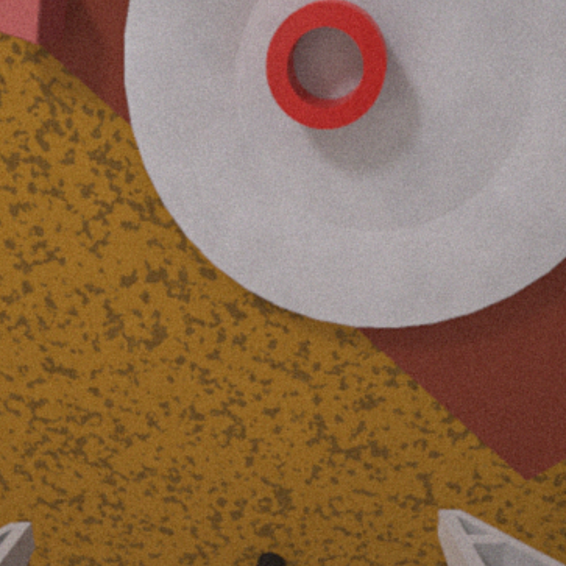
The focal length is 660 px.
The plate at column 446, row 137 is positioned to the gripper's right.
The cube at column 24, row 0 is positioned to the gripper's left.
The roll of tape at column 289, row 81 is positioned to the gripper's right.
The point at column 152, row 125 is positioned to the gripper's left.
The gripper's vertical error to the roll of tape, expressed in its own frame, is 0.089 m up.
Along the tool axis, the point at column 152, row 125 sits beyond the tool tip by 0.214 m.
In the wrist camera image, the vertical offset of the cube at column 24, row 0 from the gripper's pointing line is 0.122 m up.
